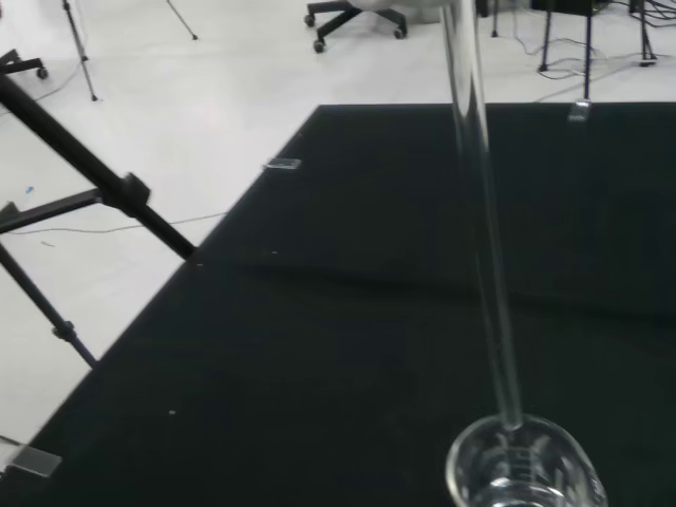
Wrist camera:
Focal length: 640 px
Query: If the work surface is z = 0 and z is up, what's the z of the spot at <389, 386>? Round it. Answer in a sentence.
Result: Its height is 0 centimetres.
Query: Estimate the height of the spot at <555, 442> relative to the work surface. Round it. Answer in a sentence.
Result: It's 9 centimetres up.
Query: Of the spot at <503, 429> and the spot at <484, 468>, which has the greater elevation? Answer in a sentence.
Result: The spot at <503, 429> is higher.
